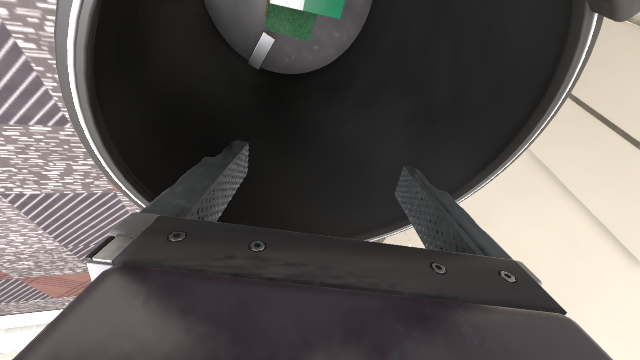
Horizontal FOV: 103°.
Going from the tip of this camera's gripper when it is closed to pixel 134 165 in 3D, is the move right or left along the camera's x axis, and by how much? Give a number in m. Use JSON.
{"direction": "left", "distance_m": 0.106}

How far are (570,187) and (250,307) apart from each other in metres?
0.390

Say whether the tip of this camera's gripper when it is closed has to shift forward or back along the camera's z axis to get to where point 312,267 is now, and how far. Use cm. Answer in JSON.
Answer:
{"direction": "back", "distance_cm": 12.2}

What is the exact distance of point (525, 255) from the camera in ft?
1.163

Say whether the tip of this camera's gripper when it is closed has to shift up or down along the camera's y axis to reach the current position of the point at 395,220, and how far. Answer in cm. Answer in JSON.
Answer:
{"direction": "down", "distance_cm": 4.6}

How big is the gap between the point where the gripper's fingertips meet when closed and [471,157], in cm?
11.8

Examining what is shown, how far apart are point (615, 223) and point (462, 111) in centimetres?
21.2

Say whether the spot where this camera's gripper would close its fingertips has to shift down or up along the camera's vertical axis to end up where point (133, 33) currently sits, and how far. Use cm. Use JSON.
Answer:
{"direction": "up", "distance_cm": 7.0}

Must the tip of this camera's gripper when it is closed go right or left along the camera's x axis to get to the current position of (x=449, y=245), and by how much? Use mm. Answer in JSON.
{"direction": "right", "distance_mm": 56}

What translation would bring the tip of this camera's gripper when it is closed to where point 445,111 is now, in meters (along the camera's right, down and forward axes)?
(0.110, -0.054, 0.045)

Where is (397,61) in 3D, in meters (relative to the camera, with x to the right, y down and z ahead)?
(0.093, -0.142, 0.304)

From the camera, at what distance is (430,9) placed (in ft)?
0.775

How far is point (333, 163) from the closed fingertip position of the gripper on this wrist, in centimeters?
11.8

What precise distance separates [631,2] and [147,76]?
0.229 m

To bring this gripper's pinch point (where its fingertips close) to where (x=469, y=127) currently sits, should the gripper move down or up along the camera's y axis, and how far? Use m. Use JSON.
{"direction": "up", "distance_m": 0.035}

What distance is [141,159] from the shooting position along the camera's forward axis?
5.80 inches

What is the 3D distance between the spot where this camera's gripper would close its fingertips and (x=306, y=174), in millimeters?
108

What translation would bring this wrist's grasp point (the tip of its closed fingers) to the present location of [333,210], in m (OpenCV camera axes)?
(0.010, 0.039, 0.077)

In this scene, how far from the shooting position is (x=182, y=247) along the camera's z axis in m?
0.063

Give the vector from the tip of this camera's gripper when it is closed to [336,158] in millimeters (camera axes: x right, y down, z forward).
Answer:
(16, -18, 121)
